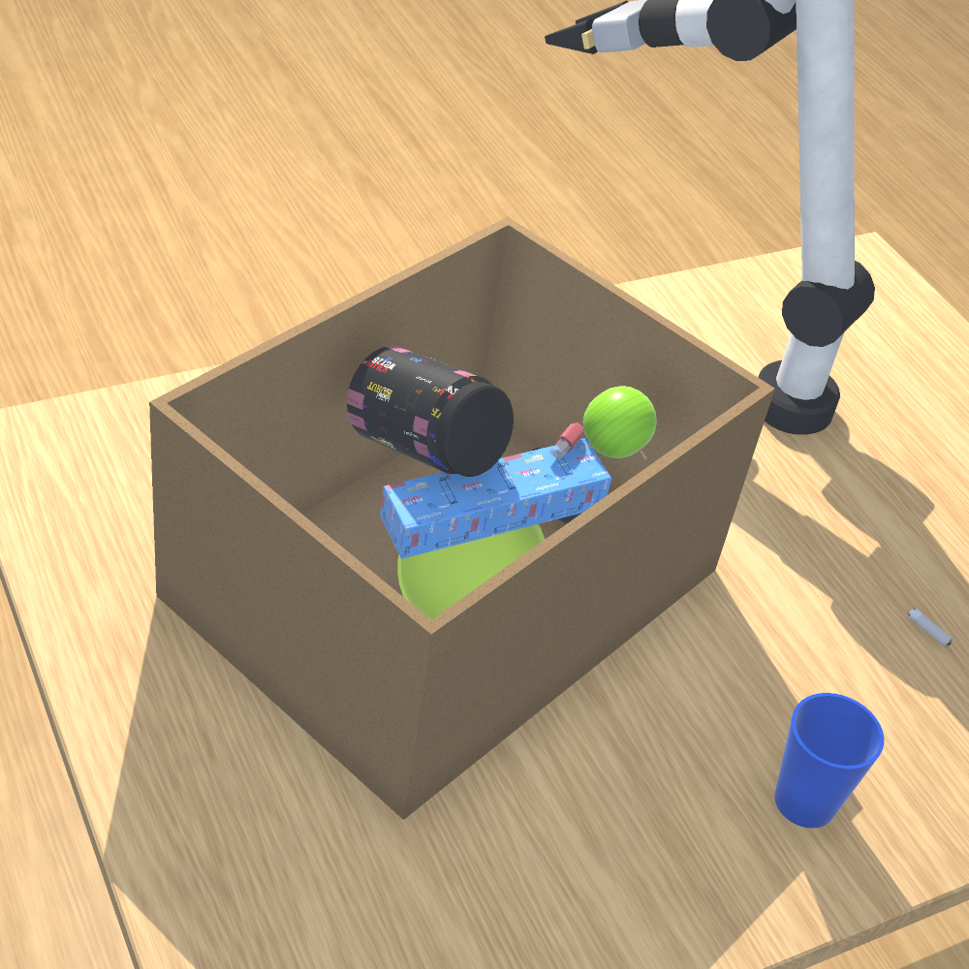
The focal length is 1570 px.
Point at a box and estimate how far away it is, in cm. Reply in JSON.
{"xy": [492, 499], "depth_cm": 127.5}
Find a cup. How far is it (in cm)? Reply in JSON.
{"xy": [834, 740], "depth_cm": 124.5}
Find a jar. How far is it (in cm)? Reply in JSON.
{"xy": [430, 411], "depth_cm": 124.2}
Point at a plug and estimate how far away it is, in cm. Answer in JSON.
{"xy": [567, 440], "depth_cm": 130.9}
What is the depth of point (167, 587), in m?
1.311
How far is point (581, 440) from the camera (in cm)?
133.2
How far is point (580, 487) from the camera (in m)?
1.300
